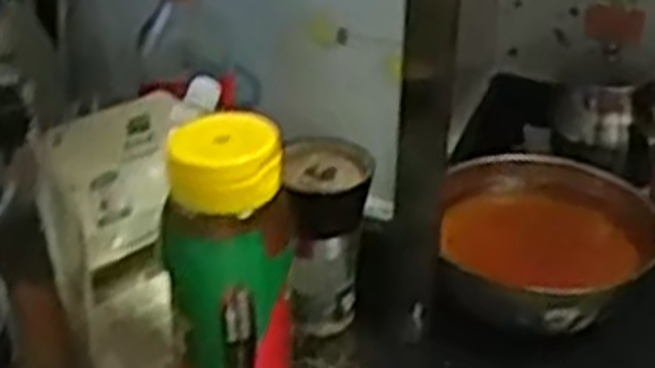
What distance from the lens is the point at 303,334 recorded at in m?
0.704

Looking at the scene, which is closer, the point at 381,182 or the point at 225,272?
the point at 225,272

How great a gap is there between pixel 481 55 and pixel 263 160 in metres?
0.555

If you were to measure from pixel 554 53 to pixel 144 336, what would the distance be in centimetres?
49.7

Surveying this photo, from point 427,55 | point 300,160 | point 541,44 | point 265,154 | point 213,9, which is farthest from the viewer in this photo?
point 541,44

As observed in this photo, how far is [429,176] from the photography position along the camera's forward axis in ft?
2.637

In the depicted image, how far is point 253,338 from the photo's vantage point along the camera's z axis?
1.872ft

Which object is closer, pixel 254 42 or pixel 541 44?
pixel 254 42

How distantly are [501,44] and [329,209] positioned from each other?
0.461 m

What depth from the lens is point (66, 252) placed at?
64.0 centimetres

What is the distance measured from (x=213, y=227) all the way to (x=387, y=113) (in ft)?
0.938

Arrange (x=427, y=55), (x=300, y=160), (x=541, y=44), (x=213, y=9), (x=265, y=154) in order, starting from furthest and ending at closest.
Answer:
(x=541, y=44)
(x=213, y=9)
(x=427, y=55)
(x=300, y=160)
(x=265, y=154)

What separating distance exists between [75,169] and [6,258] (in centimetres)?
6.4

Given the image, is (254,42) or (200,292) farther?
(254,42)

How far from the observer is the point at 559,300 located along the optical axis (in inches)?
29.70

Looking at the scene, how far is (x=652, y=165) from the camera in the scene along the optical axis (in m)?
0.874

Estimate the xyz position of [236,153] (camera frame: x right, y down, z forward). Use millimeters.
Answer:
(-43, -15, 558)

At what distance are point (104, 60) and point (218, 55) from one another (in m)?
0.090

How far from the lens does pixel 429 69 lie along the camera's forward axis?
757mm

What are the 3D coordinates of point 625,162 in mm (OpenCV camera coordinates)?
(227, -17, 889)

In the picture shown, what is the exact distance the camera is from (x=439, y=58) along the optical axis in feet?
2.454

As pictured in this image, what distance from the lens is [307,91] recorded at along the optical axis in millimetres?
847

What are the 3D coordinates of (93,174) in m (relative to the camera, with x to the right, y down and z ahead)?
(-0.138, -0.005, 0.702)
